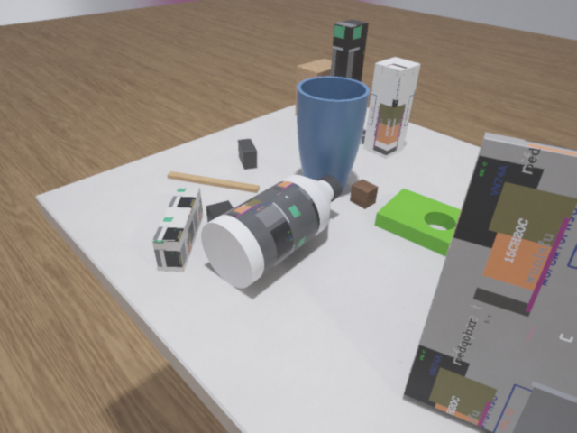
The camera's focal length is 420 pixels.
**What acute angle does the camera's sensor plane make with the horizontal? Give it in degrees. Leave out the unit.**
54

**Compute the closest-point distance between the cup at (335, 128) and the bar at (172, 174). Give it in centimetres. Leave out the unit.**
6

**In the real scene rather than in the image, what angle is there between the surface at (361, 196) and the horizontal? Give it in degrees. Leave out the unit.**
89

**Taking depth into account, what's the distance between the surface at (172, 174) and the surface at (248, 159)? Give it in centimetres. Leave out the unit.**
10

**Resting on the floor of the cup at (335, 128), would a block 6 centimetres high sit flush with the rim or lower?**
Yes

